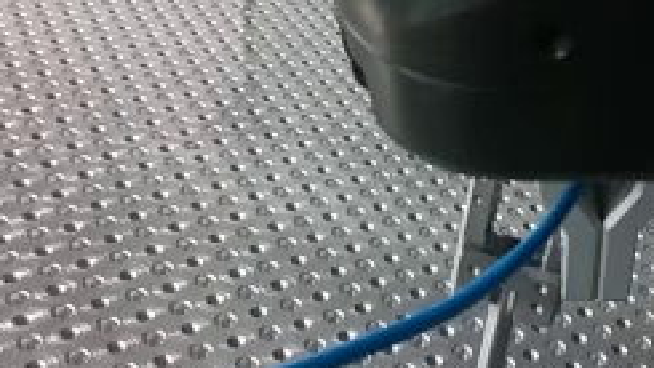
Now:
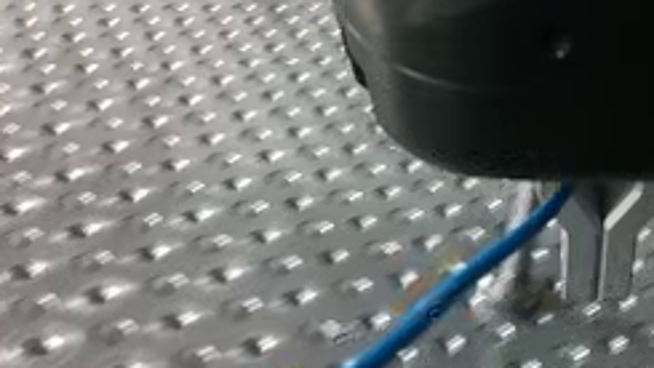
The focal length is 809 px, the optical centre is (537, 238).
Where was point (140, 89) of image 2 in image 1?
[147, 323]
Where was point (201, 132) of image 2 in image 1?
[202, 367]
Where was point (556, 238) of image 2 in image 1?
out of view
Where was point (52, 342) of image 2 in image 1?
out of view
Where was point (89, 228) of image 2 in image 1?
out of view
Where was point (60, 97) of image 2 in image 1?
[83, 343]
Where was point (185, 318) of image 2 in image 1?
out of view
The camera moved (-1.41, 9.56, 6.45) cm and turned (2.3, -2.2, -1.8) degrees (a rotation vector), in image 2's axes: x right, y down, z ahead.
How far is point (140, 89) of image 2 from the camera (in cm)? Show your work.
Same point in image 1: (147, 323)
Lens distortion: small
Without the rotation = (147, 323) rotated by (-2.3, 2.2, 1.8) degrees = (180, 343)
Parallax in y = 343 - 89 = 254 px
Pixels from centre = 343 - 238 = 105 px
Depth = (focal length × move down - pixels from centre × move ahead) / parallax = (809 × 9.56 - 105 × 6.45) / 254 = (7734.04 - 677.25) / 254 = 7056.79 / 254 = 27.8 cm
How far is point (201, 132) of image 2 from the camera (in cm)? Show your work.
Same point in image 1: (202, 367)
Lens distortion: small
Without the rotation = (202, 367) rotated by (-2.3, 2.2, 1.8) degrees = (231, 388)
Parallax in y = 388 - 132 = 256 px
Pixels from centre = 388 - 238 = 150 px
Depth = (focal length × move down - pixels from centre × move ahead) / parallax = (809 × 9.56 - 150 × 6.45) / 256 = (7734.04 - 967.5) / 256 = 6766.54 / 256 = 26.4 cm
